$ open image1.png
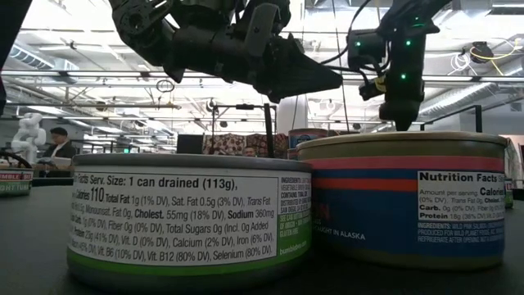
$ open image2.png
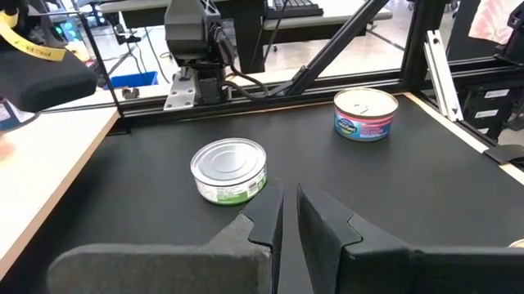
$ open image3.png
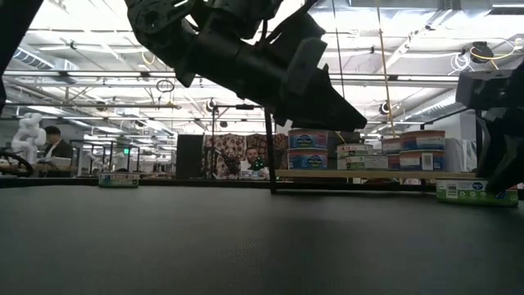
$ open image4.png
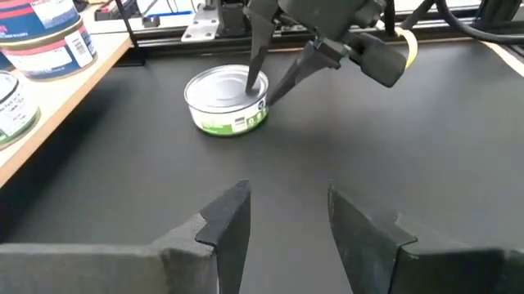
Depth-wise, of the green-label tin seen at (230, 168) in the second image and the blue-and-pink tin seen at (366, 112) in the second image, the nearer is the green-label tin.
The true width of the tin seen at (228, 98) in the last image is 8.0 cm.
